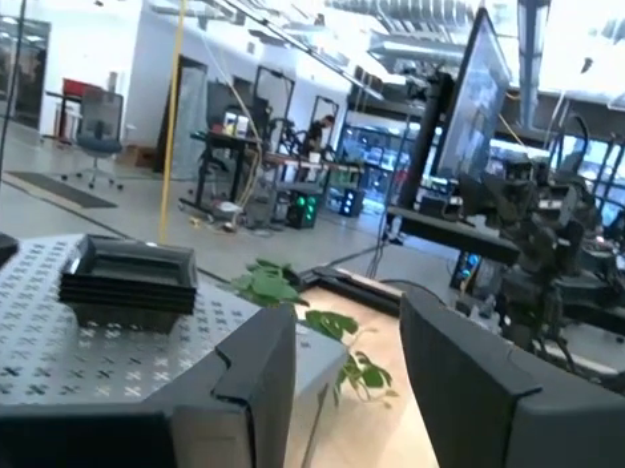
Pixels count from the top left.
Please report the left/right offset of the small green potted plant from the gripper. I need it in m. Roughly is fine. -> left: 0.05 m
Give the depth of the small green potted plant relative to the camera. I need it in m. Roughly is fine. -> 0.40 m
